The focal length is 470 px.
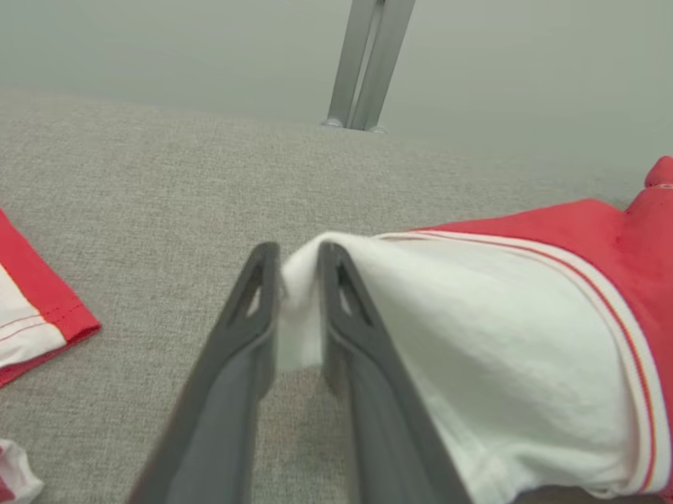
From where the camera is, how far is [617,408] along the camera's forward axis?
0.482ft

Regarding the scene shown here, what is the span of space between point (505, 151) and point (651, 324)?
11.34 inches

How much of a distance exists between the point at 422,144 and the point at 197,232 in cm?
23.0

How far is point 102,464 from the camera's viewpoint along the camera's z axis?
5.86 inches

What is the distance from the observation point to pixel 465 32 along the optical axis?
2.094 feet

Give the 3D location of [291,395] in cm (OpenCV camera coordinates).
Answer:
(-1.8, 5.6, 18.3)

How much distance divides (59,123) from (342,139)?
211 mm

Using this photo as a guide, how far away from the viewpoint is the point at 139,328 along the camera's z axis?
0.615 feet

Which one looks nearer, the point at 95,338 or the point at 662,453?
the point at 662,453

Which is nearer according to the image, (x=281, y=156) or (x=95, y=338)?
(x=95, y=338)

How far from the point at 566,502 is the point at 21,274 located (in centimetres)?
23.1

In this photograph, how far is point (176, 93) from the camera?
643 mm

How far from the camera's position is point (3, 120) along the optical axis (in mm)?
289

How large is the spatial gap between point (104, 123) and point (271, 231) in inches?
6.45

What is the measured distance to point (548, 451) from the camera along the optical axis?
14.7cm

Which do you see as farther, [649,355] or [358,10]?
[358,10]

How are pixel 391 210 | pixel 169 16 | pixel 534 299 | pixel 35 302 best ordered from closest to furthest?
pixel 534 299 < pixel 35 302 < pixel 391 210 < pixel 169 16

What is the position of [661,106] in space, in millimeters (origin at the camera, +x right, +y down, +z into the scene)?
(496, -224, 750)

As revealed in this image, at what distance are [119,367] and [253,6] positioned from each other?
0.549m

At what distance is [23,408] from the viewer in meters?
0.154

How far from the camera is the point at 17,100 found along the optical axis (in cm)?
31.9

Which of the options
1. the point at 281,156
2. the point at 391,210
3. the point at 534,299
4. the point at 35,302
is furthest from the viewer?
the point at 281,156

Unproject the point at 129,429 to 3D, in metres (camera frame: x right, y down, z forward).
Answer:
(-0.072, 0.063, 0.159)
